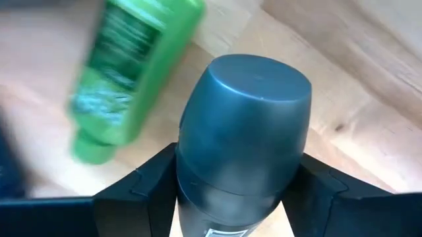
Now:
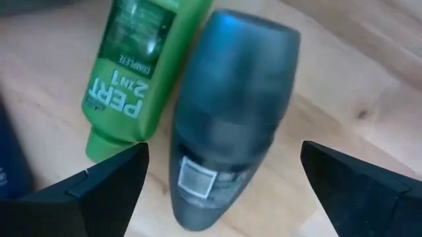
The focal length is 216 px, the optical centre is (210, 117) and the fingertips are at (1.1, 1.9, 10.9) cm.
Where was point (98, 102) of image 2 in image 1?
[84, 107]
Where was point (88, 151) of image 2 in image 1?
[75, 148]
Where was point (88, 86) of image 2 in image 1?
[75, 90]
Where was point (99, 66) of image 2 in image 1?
[86, 75]
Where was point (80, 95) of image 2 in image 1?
[64, 91]
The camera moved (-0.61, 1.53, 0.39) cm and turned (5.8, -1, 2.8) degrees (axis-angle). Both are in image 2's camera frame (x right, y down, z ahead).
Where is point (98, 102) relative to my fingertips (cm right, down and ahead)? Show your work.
Same point in image 1: (84, 107)
Lens distortion: small
Corrected for the turn = (84, 107) rotated by (-5.8, 1, -2.8) degrees = (89, 135)
Parallax in y = 135 − 102 = 33 px
Pixels from centre = 135 − 117 = 18 px
Depth = (focal length × move down − pixels from centre × move ahead) ÷ parallax = (216 × 1.53 − 18 × 0.39) ÷ 33 = (330.48 − 7.02) ÷ 33 = 323.46 ÷ 33 = 9.8 cm
Right of the camera = (x − centre x) × depth ÷ focal length = (98 − 210) × 9.8 ÷ 216 = -5.1 cm
Down from the camera = (y − centre y) × depth ÷ focal length = (102 − 117) × 9.8 ÷ 216 = -0.7 cm
From the fingertips = (right, down, depth) − fingertips = (-5.1, -0.7, 9.8) − (1.1, 1.9, 10.9) = (-6.2, -2.6, -1.1) cm
Is that point where the fingertips would close? no
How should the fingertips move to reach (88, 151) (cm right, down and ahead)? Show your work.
Same point in image 1: (75, 148)
Lens distortion: small
Corrected for the turn = (75, 148) rotated by (-5.8, 1, -2.8) degrees = (80, 177)
Parallax in y = 177 − 151 = 26 px
Pixels from centre = 177 − 117 = 60 px
Depth = (focal length × move down − pixels from centre × move ahead) ÷ parallax = (216 × 1.53 − 60 × 0.39) ÷ 26 = (330.48 − 23.4) ÷ 26 = 307.08 ÷ 26 = 11.8 cm
Right of the camera = (x − centre x) × depth ÷ focal length = (88 − 210) × 11.8 ÷ 216 = -6.7 cm
Down from the camera = (y − centre y) × depth ÷ focal length = (151 − 117) × 11.8 ÷ 216 = 1.9 cm
From the fingertips = (right, down, depth) − fingertips = (-6.7, 1.9, 11.8) − (1.1, 1.9, 10.9) = (-7.8, 0.0, 0.9) cm
Is that point where the fingertips would close? no
